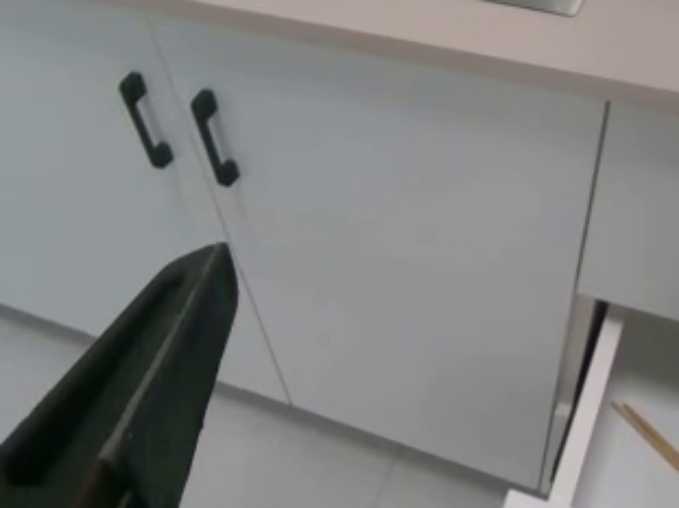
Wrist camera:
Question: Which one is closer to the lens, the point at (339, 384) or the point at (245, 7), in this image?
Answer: The point at (245, 7).

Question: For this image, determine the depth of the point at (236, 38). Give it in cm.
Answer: Around 57.9 centimetres.

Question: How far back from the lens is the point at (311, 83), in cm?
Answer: Around 57.7 centimetres.

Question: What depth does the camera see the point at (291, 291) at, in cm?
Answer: Around 80.7 centimetres.

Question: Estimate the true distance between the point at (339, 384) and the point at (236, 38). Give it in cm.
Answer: Around 47.7 centimetres.

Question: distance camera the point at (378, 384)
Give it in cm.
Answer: Around 87.3 centimetres.

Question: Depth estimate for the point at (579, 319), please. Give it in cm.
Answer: Around 63.6 centimetres.

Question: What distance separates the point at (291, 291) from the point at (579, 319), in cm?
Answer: Around 31.9 centimetres.

